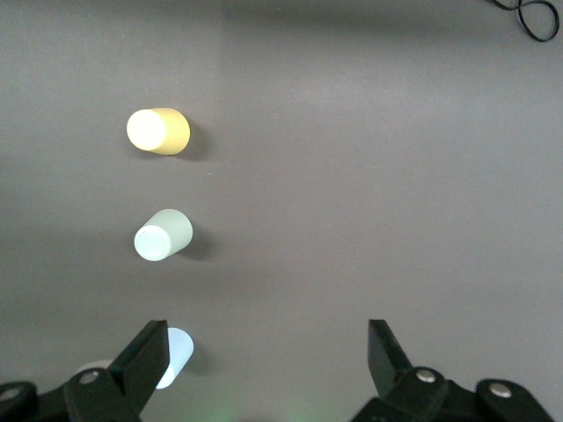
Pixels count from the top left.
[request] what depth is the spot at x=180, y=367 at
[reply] approximately 0.585 m
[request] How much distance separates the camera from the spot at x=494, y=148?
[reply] approximately 0.563 m
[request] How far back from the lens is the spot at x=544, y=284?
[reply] approximately 0.612 m
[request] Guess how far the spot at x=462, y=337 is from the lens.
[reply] approximately 0.634 m
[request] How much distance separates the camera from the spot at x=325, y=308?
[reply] approximately 0.622 m
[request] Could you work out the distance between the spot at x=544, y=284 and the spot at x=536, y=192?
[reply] approximately 0.173 m
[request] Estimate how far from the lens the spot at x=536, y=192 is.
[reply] approximately 0.578 m
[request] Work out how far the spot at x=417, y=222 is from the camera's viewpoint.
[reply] approximately 0.589 m
